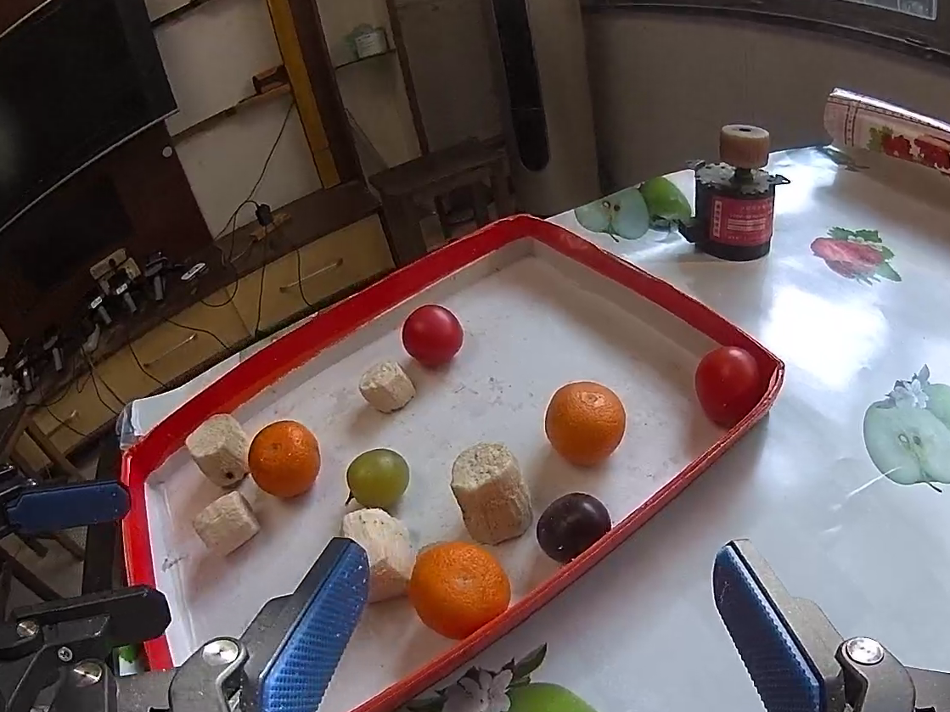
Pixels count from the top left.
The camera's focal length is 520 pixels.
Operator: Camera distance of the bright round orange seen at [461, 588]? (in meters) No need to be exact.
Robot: Maybe 0.17 meters.
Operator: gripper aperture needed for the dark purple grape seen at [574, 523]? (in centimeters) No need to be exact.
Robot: Approximately 3 centimeters.
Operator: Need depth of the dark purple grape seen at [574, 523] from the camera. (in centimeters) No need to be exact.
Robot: Roughly 19 centimeters from the viewpoint.
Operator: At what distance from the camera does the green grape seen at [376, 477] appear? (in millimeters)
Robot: I'd say 215 millimeters.
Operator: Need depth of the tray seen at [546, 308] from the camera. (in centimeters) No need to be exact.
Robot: 31 centimeters, roughly.
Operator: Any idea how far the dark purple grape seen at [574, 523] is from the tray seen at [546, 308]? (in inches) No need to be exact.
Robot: My estimate is 6 inches.
